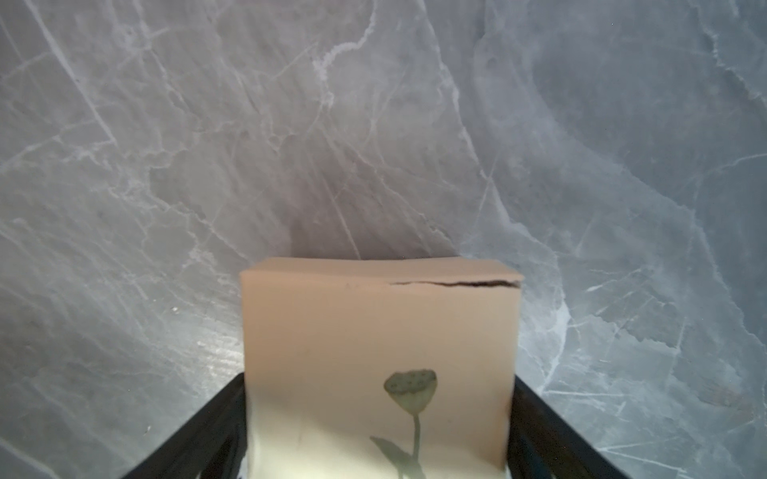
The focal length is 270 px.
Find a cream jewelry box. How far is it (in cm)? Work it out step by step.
Position in the image: (380, 332)
Edges: (245, 368), (514, 368)
Size in the image = 514 - 245 = 269 px
Actual size ≈ 8.2 cm
Depth = focal length · actual size / size in the image = 270 · 8.2 / 269 = 8.2 cm
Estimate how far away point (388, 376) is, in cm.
8.2
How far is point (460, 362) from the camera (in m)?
0.081
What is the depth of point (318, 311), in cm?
8.1
